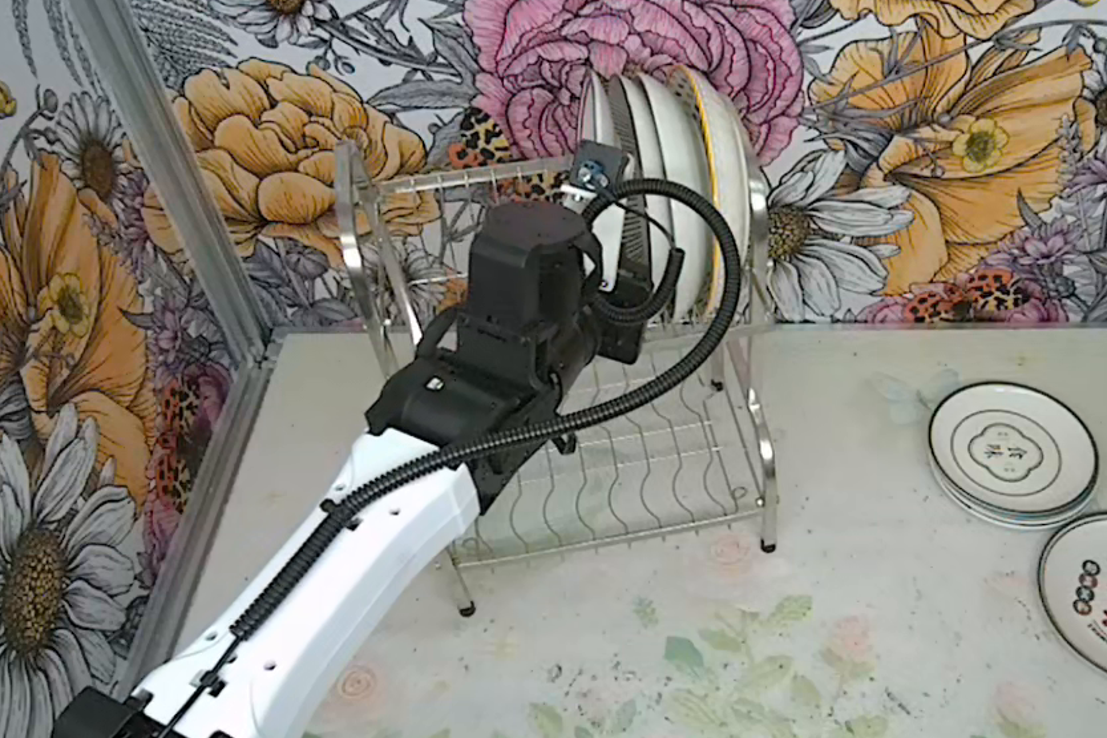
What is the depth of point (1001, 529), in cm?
103.7
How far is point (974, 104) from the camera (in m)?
1.048
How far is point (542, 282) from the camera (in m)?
0.569
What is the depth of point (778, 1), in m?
0.963
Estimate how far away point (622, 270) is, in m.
0.678
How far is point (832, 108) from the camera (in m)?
1.049
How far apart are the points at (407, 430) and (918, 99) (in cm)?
71.6
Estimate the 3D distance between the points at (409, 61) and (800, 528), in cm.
61.7
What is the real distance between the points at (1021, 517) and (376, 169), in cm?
78.3
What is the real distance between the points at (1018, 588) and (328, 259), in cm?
85.8
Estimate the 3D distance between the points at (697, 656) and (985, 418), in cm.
42.6
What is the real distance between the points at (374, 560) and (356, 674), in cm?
51.1
